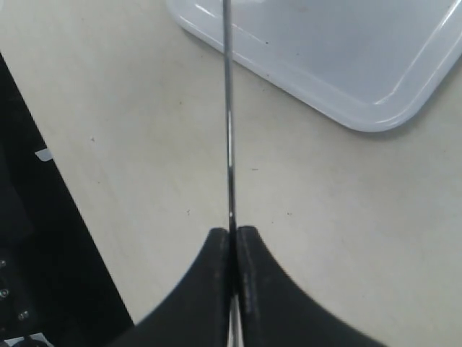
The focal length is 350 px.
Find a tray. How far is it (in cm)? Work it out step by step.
Pixel: (364, 61)
Edge pixels: (243, 65), (452, 65)
Apparent size = 452 - 243 = 209 px
Real size: about 12.7 cm
Distance from the camera = focal length * real size / apparent size = 350 * 12.7 / 209 = 21.3 cm
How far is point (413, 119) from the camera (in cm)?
22.1
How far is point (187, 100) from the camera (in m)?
0.28
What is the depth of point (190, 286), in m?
0.08
